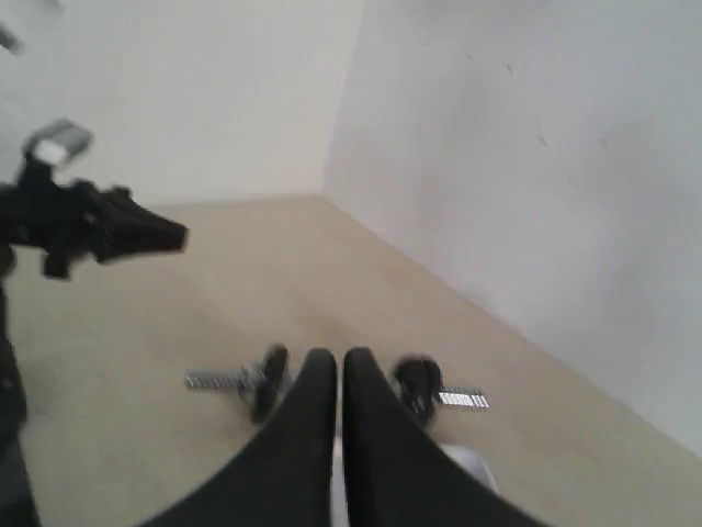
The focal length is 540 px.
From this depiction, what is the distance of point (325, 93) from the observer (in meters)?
1.179

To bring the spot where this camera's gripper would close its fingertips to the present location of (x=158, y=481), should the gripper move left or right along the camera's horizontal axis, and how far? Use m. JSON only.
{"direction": "left", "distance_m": 0.184}

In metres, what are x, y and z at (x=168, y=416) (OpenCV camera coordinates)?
(-0.202, 0.197, 0.606)

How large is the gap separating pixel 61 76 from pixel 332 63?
0.522 metres

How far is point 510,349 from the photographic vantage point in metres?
0.877

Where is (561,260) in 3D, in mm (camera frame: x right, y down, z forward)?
(323, 32, 830)

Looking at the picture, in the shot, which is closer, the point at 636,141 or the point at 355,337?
the point at 636,141

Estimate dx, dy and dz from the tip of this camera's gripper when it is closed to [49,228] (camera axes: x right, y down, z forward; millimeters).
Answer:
(-268, -42, 369)

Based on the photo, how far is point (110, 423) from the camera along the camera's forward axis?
0.583m

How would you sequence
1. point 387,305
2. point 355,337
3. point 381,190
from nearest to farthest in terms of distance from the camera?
point 355,337, point 387,305, point 381,190

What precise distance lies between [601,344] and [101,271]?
2.509 feet

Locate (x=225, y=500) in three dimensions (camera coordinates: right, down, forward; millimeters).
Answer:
(-14, 30, 64)

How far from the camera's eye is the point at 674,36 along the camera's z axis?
661 mm

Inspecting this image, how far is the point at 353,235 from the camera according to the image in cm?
117.1

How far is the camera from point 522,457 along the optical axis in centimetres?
65.7

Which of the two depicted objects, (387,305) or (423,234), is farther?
(423,234)

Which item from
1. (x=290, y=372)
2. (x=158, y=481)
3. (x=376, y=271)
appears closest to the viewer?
(x=158, y=481)

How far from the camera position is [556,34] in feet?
2.562

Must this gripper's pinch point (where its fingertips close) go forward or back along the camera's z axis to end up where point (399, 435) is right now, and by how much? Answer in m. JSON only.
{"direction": "back", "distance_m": 0.039}

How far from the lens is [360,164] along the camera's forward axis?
3.915 ft

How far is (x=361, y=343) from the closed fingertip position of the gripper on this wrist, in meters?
0.699

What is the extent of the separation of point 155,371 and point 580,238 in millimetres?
615

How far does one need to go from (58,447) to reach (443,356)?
1.685ft

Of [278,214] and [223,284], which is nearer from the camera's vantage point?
[223,284]

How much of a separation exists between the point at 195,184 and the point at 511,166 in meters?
0.615

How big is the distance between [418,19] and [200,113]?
0.440 metres

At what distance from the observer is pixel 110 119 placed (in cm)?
93.4
